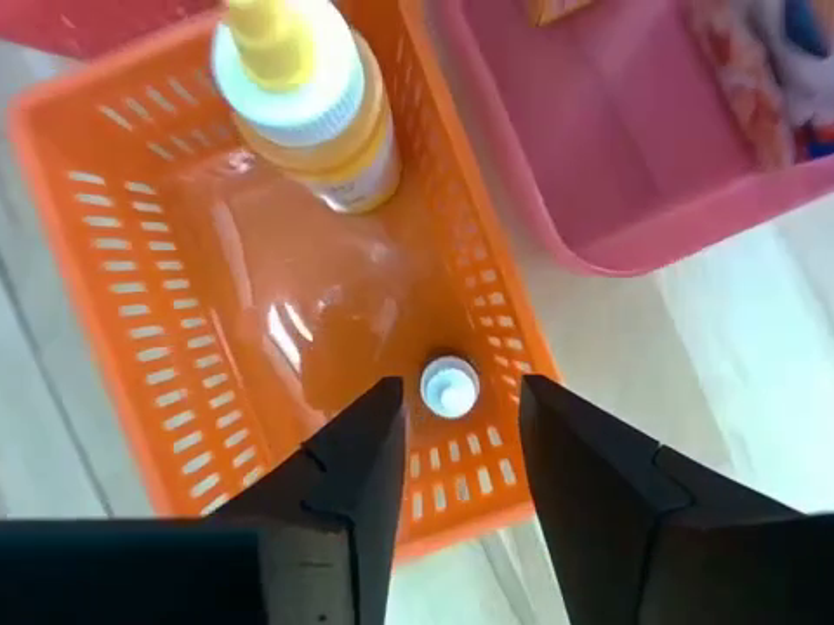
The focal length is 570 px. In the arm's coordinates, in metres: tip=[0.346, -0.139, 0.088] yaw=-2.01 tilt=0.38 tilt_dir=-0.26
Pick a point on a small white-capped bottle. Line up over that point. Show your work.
Small white-capped bottle: at (450, 386)
Where the gripper would land: (472, 380)
Error right in the picture ~ -0.007 m
Error up in the picture ~ -0.002 m
Picture right, in the arm's axes = (cos(yaw), sin(yaw)) = (cos(-2.01), sin(-2.01)) = (-0.425, -0.905)
Picture up, in the arm's axes = (-sin(yaw), cos(yaw)) = (0.905, -0.425)
Move = error right * picture right + error up * picture up = -0.007 * (-0.425, -0.905) + (-0.002) * (0.905, -0.425) = (0.001, 0.007) m
Target = tip + move = (0.346, -0.139) + (0.001, 0.007) = (0.347, -0.132) m
Distance to move = sqrt(0.001**2 + 0.007**2) = 0.007 m
Already lined up (within 0.02 m)? 0.007 < 0.02, so yes
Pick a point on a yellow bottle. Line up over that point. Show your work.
Yellow bottle: at (299, 91)
Where the gripper would land: (472, 380)
Error right in the picture ~ -0.035 m
Error up in the picture ~ 0.061 m
Picture right, in the arm's axes = (cos(yaw), sin(yaw)) = (cos(-2.01), sin(-2.01)) = (-0.425, -0.905)
Picture up, in the arm's axes = (-sin(yaw), cos(yaw)) = (0.905, -0.425)
Move = error right * picture right + error up * picture up = -0.035 * (-0.425, -0.905) + 0.061 * (0.905, -0.425) = (0.070, 0.006) m
Target = tip + move = (0.346, -0.139) + (0.070, 0.006) = (0.416, -0.133) m
Distance to move = sqrt(0.070**2 + 0.006**2) = 0.070 m
Already lined up (within 0.02 m)? 0.070 >= 0.02, so no
